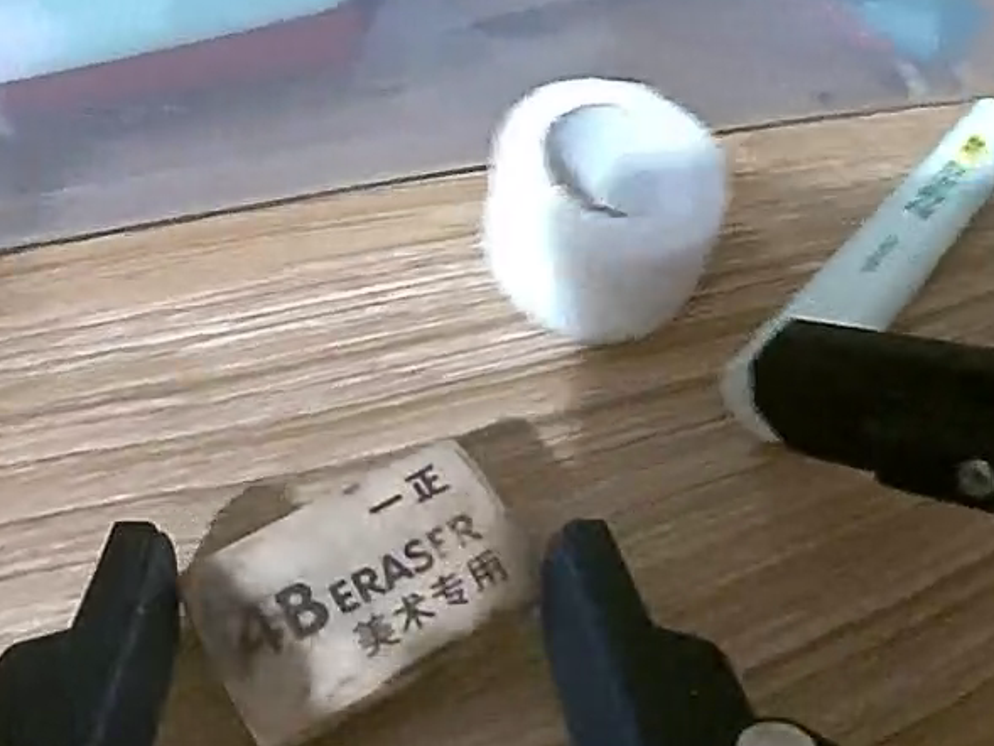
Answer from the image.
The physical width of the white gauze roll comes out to 3.6 cm.
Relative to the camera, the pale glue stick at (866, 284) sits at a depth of 15.6 cm.
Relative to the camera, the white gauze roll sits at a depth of 15.2 cm.
